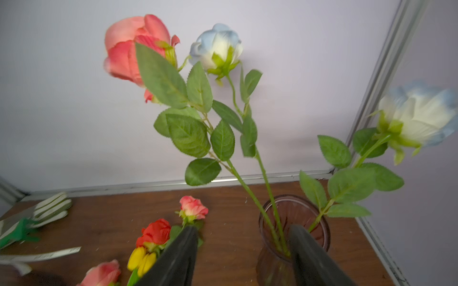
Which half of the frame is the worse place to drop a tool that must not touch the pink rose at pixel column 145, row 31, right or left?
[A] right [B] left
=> B
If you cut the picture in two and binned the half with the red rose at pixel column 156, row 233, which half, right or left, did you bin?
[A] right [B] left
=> B
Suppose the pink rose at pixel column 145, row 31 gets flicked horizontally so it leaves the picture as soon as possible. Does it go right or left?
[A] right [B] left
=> B
